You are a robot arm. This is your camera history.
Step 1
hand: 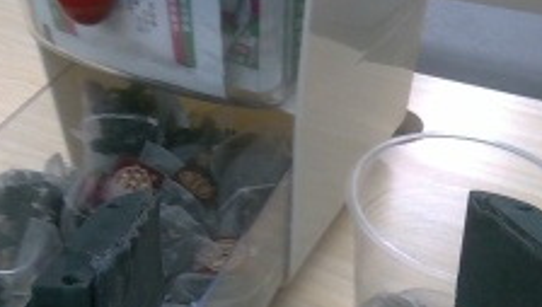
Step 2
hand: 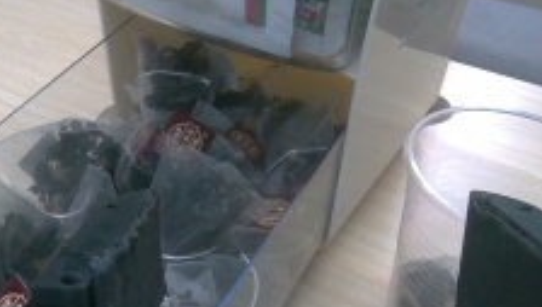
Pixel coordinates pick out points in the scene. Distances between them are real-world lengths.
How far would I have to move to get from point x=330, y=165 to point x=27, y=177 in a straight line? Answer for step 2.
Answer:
0.124 m.
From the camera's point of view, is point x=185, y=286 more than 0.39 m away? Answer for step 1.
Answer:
No.
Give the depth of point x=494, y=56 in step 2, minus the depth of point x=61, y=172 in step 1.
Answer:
1.576 m.
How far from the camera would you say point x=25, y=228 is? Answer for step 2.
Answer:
0.186 m.
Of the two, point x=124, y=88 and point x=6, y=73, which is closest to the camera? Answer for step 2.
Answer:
Point x=124, y=88.
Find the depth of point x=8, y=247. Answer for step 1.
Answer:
0.202 m.
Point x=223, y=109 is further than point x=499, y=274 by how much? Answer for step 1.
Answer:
0.140 m.
